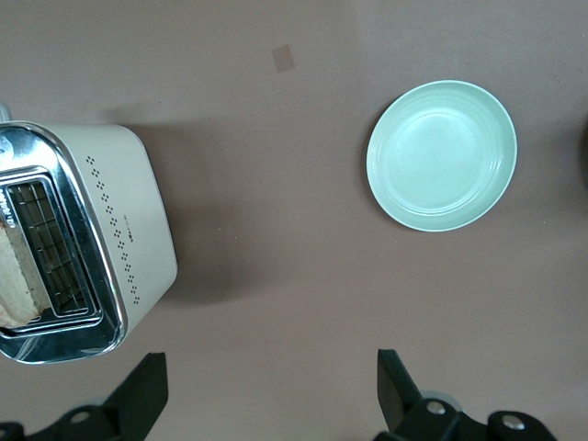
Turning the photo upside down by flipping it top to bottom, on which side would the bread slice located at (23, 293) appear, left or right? left
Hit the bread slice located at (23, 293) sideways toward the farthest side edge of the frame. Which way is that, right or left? right
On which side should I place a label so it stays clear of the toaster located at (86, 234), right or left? right
